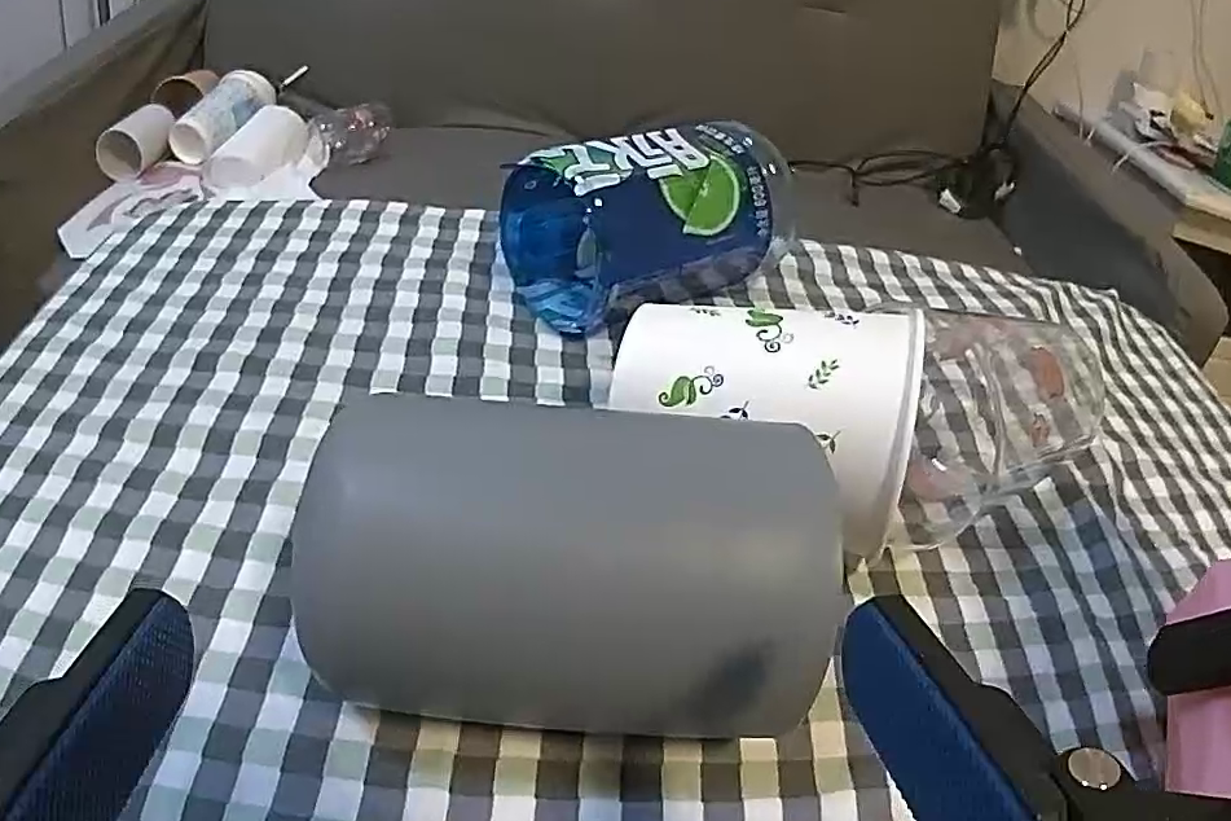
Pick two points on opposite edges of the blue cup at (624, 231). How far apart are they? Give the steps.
Actual span ≈ 11.3 cm
Edge pixels: (498, 253), (774, 207)
Span in pixels = √((774 − 498)² + (253 − 207)²) = 280 px
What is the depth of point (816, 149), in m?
1.040
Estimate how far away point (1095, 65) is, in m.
1.042
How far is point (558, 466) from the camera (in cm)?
14.7
